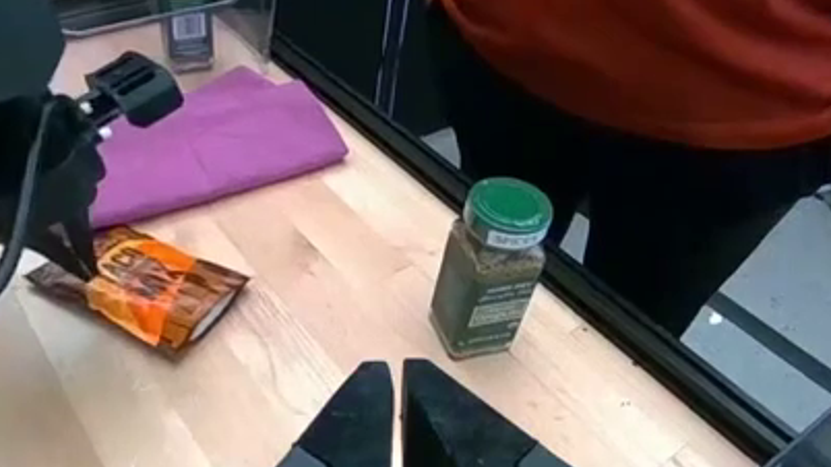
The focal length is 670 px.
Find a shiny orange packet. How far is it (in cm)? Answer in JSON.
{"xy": [162, 294], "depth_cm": 40.4}
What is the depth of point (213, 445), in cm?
36.1
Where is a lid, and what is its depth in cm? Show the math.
Position in the image: (511, 211)
Edges: (464, 213), (550, 213)
Size in pixels = 550 − 464 = 86 px
Physical size ≈ 4.4 cm
Distance = focal length × physical size ÷ size in pixels = 670 × 4.4 ÷ 86 = 34.3 cm
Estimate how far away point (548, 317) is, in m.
0.440
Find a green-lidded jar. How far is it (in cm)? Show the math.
Position in the image: (493, 267)
Edges: (445, 258), (537, 282)
Size in pixels = √((537 − 445)² + (282 − 258)²) = 95 px
Physical size ≈ 5.2 cm
Distance = focal length × physical size ÷ size in pixels = 670 × 5.2 ÷ 95 = 36.7 cm
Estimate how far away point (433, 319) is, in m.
0.427
